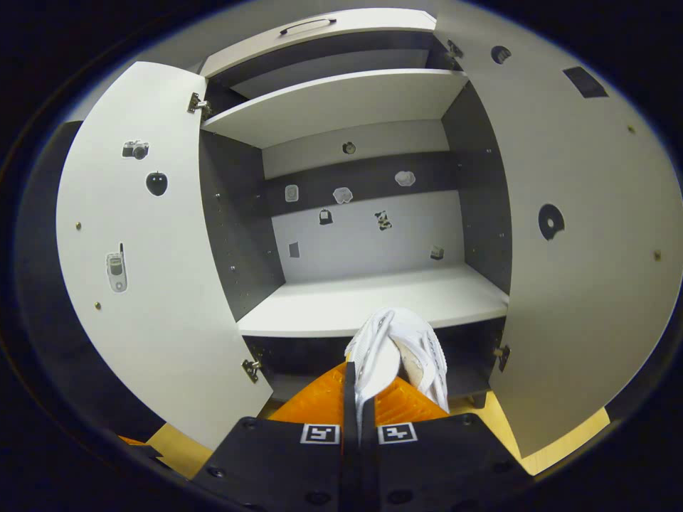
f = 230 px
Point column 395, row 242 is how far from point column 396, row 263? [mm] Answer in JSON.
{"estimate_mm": 61}
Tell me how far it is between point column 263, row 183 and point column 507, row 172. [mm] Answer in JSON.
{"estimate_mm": 557}
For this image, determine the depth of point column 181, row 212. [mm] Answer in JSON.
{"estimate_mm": 274}
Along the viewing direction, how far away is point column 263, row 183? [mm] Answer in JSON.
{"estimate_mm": 562}
